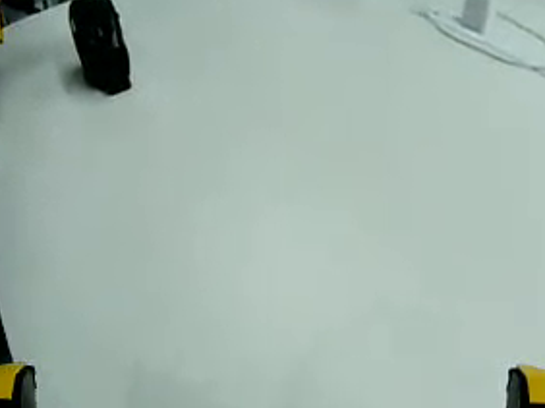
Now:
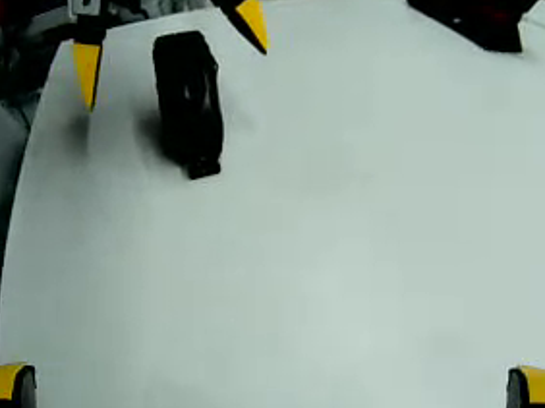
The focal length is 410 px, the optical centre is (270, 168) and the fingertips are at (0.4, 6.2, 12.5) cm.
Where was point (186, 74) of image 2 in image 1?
[96, 18]
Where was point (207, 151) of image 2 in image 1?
[119, 74]
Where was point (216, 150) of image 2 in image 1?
[126, 71]
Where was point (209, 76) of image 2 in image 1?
[114, 19]
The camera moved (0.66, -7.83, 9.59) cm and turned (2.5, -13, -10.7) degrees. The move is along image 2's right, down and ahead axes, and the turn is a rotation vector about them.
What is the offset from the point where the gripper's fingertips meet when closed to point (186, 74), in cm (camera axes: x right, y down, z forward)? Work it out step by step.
In image 1: (96, 18)
Lens distortion: too large to triangulate
Estimated depth: about 28.8 cm
Right of the camera: about -6.1 cm
Down from the camera: about -6.9 cm
From the fingertips = (right, down, depth) - fingertips = (-6.1, -6.9, 28.8) - (0.4, 6.2, 12.5) = (-6.5, -13.1, 16.3) cm
Between the fingers? no
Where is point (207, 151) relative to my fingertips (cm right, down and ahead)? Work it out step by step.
In image 1: (119, 74)
Lens distortion: too large to triangulate
Estimated depth: about 30.2 cm
Right of the camera = (x - centre x) * depth / focal length = (207 - 270) * 30.2 / 410 = -4.6 cm
Down from the camera = (y - centre y) * depth / focal length = (151 - 168) * 30.2 / 410 = -1.3 cm
From the fingertips = (right, down, depth) - fingertips = (-4.6, -1.3, 30.2) - (0.4, 6.2, 12.5) = (-5.0, -7.5, 17.7) cm
Between the fingers? no
